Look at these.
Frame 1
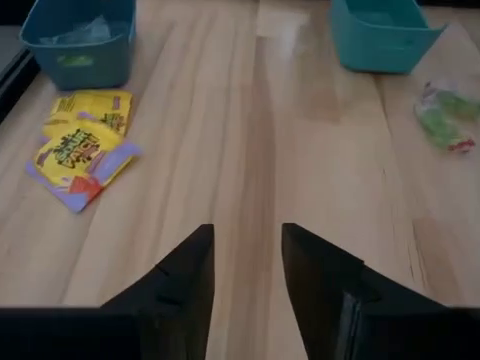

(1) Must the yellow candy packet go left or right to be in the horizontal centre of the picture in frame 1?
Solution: Right.
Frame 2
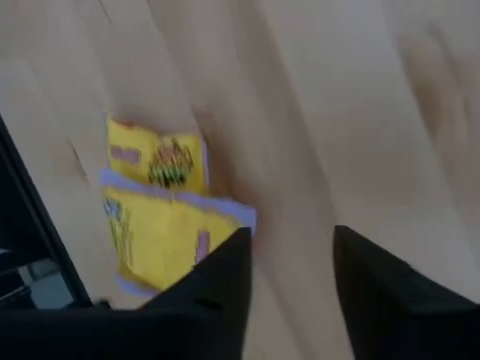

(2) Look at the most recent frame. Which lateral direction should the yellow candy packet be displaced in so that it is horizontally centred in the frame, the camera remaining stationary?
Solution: Right.
